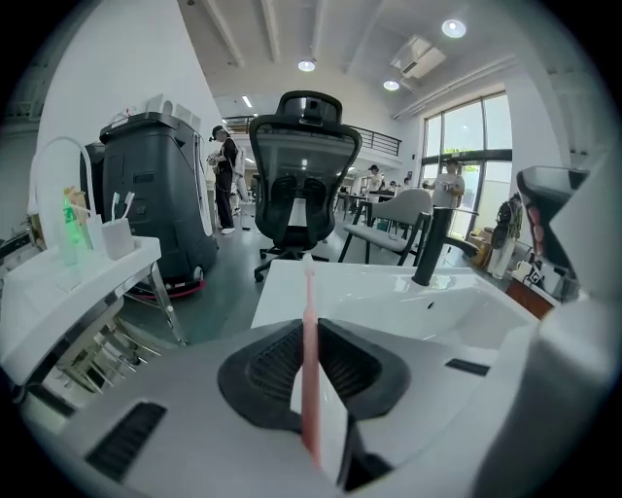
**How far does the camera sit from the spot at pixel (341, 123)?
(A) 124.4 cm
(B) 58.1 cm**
B

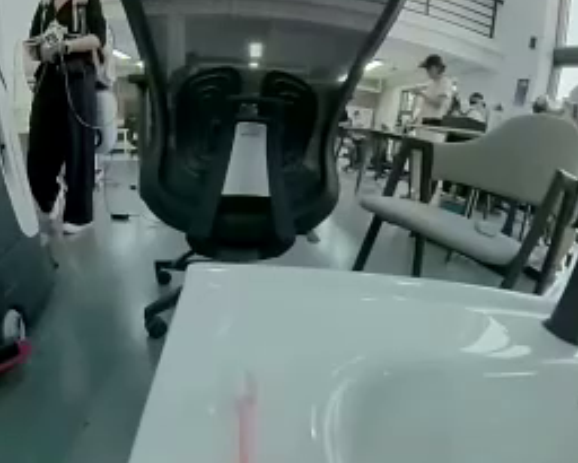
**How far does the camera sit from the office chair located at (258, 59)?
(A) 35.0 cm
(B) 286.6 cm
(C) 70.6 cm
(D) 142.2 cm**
C

